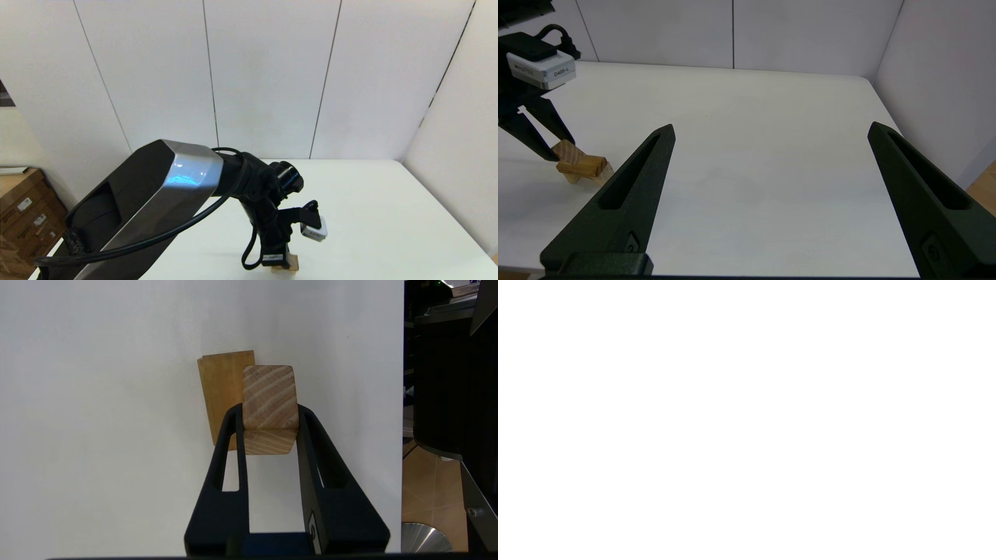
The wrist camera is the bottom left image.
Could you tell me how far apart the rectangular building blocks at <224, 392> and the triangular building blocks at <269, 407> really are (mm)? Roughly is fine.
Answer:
53
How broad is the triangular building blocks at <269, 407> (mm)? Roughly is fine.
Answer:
25
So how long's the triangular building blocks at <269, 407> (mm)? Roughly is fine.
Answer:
46
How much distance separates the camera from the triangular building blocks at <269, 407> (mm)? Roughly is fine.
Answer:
113
